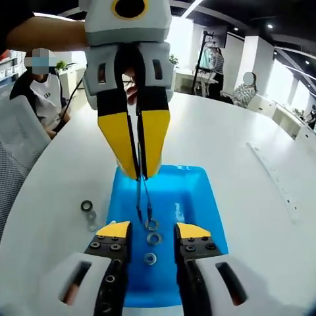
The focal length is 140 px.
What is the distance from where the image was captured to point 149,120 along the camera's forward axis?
93 millimetres

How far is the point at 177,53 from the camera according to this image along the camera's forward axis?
290.9cm

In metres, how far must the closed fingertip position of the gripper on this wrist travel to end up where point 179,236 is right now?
0.044

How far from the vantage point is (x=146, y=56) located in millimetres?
102

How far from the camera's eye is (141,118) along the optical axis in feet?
0.307

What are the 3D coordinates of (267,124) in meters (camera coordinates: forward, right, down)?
(0.624, 0.656, -0.202)

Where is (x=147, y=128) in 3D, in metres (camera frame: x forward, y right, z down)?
(0.093, -0.007, -0.020)

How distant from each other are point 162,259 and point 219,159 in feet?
0.808

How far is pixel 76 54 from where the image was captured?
2.808 metres

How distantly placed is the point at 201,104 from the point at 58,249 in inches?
27.31

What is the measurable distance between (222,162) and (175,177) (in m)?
0.159

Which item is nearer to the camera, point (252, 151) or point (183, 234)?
point (183, 234)

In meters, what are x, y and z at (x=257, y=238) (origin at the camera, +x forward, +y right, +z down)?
(0.158, 0.168, 0.133)

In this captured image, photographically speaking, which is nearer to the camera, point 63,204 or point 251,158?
point 63,204

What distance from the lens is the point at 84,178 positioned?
21.5 centimetres

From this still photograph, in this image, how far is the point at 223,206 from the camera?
0.206m

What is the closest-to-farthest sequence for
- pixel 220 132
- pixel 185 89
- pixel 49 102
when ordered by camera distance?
pixel 220 132 < pixel 49 102 < pixel 185 89

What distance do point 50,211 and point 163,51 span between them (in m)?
0.258

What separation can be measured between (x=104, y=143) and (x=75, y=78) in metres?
3.699

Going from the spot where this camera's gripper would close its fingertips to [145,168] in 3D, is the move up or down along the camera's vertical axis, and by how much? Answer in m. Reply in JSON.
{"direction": "up", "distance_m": 0.057}

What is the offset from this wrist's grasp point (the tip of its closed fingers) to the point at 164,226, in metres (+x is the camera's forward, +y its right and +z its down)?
(0.048, 0.009, 0.028)

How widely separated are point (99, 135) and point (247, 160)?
0.389 metres

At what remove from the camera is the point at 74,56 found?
283.5 cm

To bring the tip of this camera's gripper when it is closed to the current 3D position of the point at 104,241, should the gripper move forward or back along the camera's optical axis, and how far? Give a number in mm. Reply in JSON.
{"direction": "back", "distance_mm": 51}

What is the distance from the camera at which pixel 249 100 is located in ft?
5.661

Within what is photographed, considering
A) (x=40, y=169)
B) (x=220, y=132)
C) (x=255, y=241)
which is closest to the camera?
(x=255, y=241)
